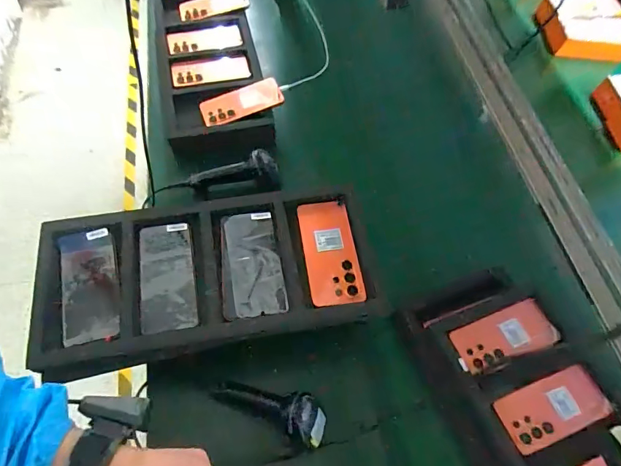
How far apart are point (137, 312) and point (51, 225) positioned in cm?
18.8

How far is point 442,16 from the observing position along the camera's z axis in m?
1.167

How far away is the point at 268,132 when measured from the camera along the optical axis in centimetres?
86.4

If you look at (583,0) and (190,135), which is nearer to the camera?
(190,135)

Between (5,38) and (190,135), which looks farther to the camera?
(5,38)

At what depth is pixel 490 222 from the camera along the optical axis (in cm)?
88.6

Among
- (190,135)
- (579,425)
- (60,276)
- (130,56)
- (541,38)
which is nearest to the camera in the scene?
(60,276)

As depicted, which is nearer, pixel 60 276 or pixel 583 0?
pixel 60 276

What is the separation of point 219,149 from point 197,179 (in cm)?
8.5

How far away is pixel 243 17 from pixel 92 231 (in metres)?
0.723

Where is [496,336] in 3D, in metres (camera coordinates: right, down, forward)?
(0.297, 0.167, 0.713)

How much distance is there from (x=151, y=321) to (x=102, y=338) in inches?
2.58

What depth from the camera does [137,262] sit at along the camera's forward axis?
0.602m

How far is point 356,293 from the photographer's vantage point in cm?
61.2

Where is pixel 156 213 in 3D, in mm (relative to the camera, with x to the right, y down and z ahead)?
(-239, -30, 637)

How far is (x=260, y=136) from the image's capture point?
2.838ft

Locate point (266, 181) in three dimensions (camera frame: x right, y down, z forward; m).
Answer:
(-0.091, -0.104, 0.848)

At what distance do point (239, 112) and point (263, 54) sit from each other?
0.323 metres

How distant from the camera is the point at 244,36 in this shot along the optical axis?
1043 millimetres

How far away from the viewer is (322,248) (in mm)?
648

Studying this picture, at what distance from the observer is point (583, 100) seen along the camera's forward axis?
127.0cm

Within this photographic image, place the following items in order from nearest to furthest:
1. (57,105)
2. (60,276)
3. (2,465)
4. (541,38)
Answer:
1. (2,465)
2. (60,276)
3. (541,38)
4. (57,105)

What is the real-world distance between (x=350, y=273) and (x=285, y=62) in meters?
0.731
